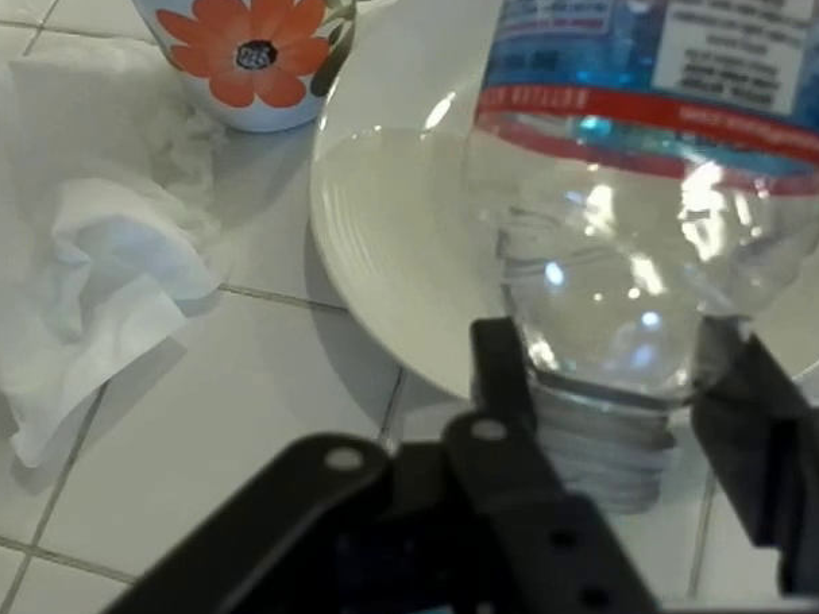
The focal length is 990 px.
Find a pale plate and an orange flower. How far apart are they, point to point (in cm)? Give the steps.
Pale plate: at (391, 227), depth ≈ 36.6 cm
Orange flower: at (294, 47), depth ≈ 37.3 cm
Difference across the image ≈ 7.7 cm
Depth difference = 37.3 - 36.6 = 0.7 cm
Straight-line distance = √(difference across the image² + depth difference²) = √(7.7² + 0.7²) = 7.7 cm
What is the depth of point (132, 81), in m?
0.415
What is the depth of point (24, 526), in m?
0.349
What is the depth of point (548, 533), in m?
0.098
